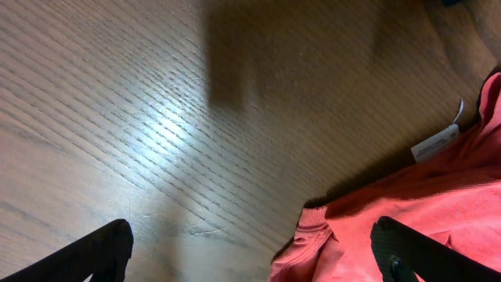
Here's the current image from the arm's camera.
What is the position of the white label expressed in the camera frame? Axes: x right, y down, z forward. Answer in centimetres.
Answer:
(11.8, 0.5, 17.1)
